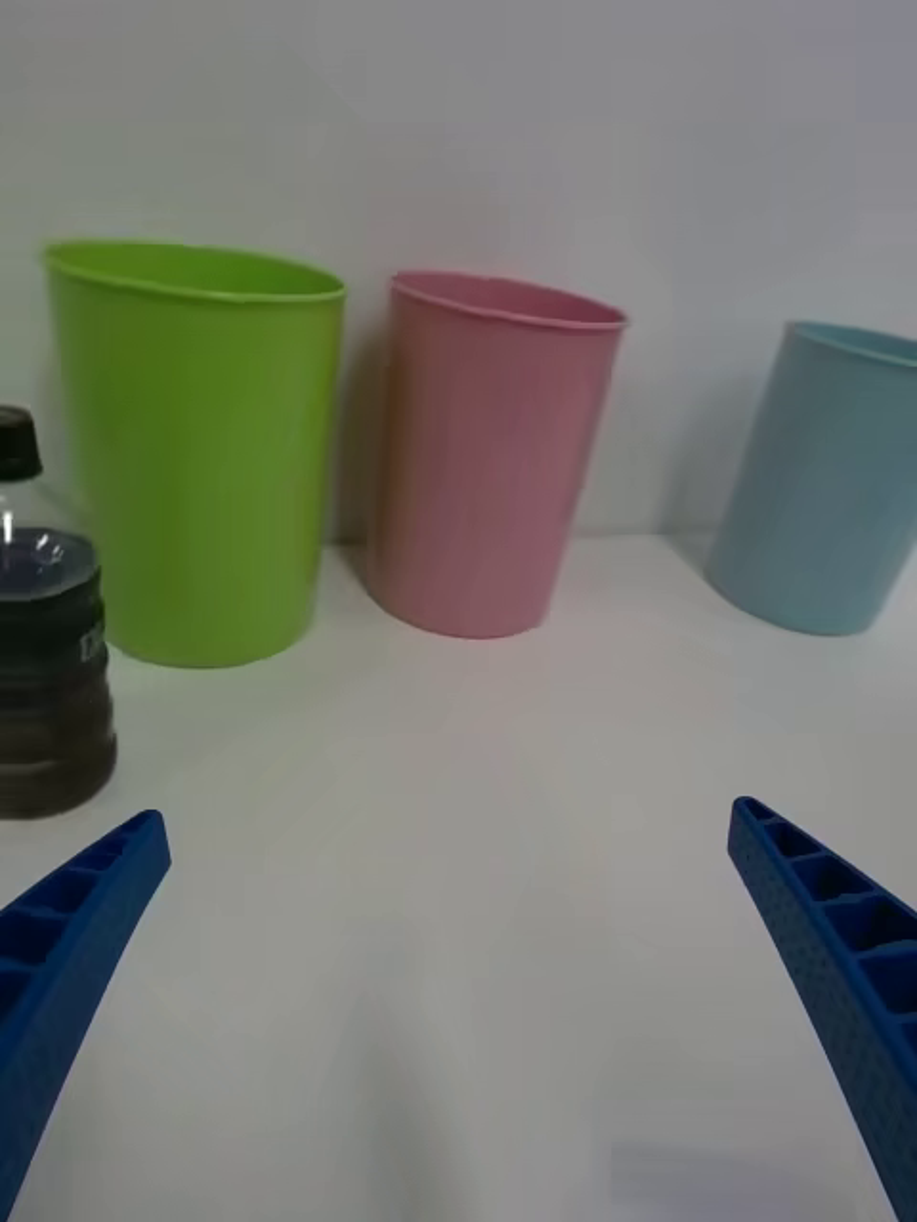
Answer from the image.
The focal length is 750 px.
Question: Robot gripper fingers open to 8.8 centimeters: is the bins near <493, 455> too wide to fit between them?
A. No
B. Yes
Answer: B. Yes

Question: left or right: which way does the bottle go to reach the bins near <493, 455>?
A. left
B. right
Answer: B. right

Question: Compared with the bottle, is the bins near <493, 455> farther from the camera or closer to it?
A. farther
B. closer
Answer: A. farther

